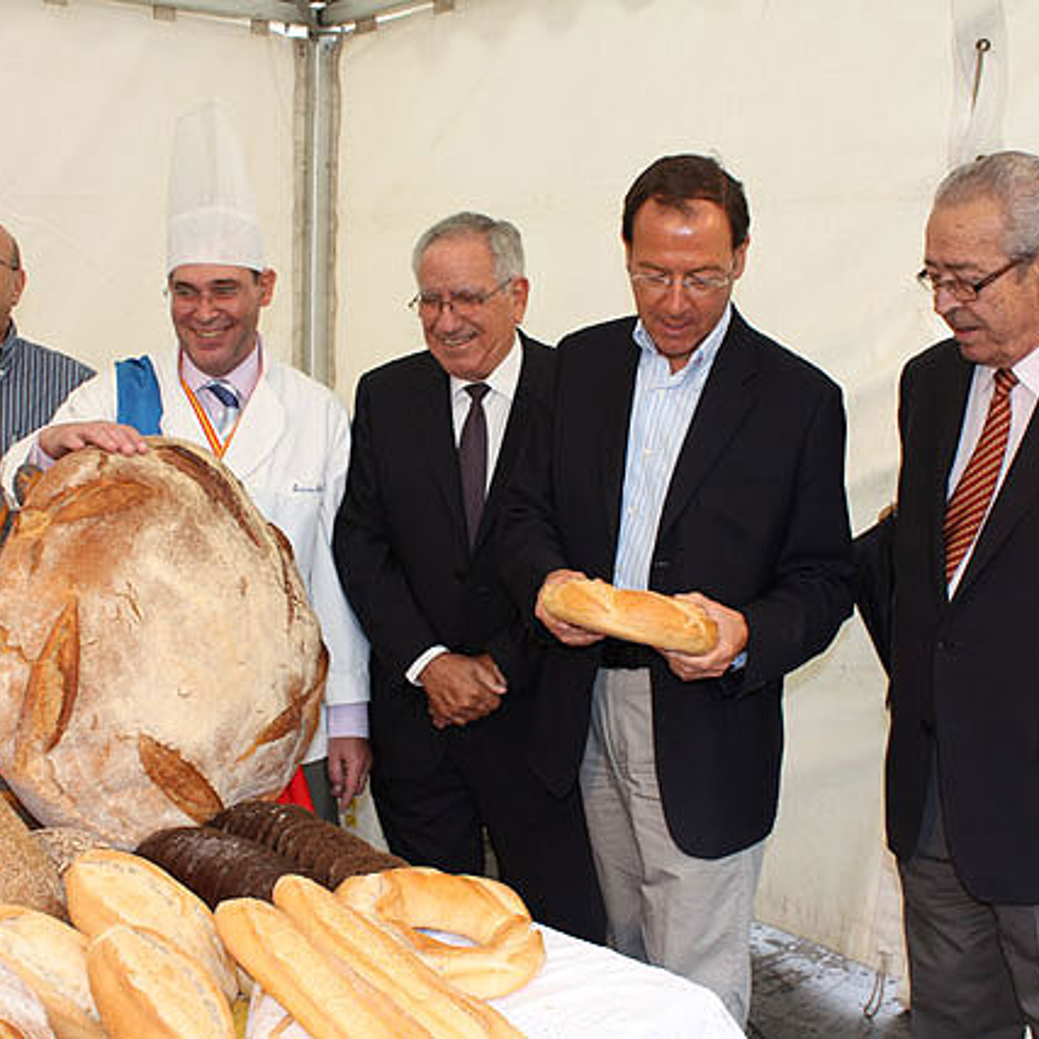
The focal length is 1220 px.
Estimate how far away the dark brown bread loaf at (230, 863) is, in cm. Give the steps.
Edges: (135, 854), (305, 874)
Physical size ≈ 19.2 cm
Size in pixels = sqrt((305 - 135)^2 + (874 - 854)^2) = 171 px
Depth = focal length * physical size / size in pixels = 1220 * 19.2 / 171 = 137.0 cm
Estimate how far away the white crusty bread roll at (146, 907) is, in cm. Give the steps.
Edges: (64, 892), (239, 974)
Physical size ≈ 18.8 cm
Size in pixels = sqrt((239 - 64)^2 + (974 - 892)^2) = 193 px
Depth = focal length * physical size / size in pixels = 1220 * 18.8 / 193 = 118.8 cm
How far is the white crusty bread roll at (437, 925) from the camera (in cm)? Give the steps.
Edges: (369, 874), (519, 991)
Physical size ≈ 20.1 cm
Size in pixels = sqrt((519 - 369)^2 + (991 - 874)^2) = 190 px
Depth = focal length * physical size / size in pixels = 1220 * 20.1 / 190 = 129.1 cm
